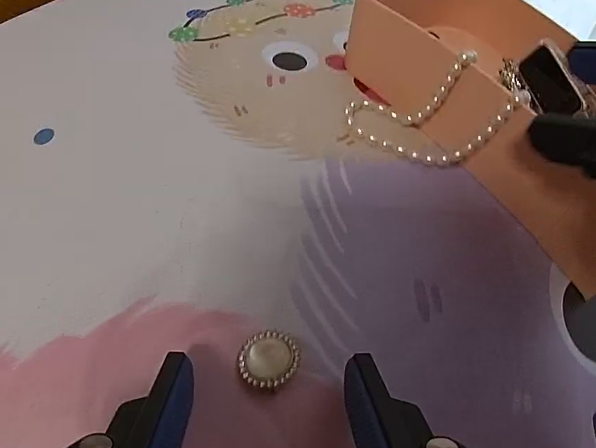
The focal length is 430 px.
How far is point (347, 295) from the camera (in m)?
0.14
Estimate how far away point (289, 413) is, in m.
0.12
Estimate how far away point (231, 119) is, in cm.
18.4
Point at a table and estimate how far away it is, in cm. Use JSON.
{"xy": [69, 231], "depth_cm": 15.0}
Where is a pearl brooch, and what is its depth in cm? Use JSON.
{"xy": [269, 361], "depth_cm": 13.1}
